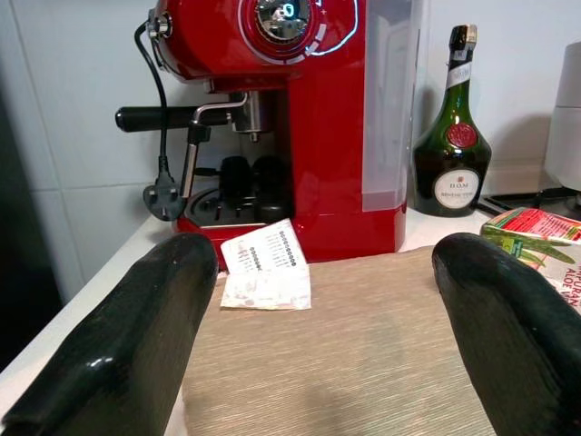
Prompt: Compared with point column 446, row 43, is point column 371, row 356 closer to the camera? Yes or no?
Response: yes

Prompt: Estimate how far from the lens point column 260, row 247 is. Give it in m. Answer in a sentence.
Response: The distance between the camera and point column 260, row 247 comes out to 0.374 metres.

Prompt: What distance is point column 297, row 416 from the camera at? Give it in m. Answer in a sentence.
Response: Point column 297, row 416 lies at roughly 0.206 metres from the camera.

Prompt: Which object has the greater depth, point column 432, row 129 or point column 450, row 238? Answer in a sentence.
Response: Of the pair point column 432, row 129 and point column 450, row 238, the one farther out is point column 432, row 129.

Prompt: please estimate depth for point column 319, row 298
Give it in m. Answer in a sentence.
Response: From where the picture was taken, point column 319, row 298 is about 0.320 metres away.

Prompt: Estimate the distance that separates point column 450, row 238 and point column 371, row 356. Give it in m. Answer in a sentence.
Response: The 3D distance between point column 450, row 238 and point column 371, row 356 comes to 0.176 metres.

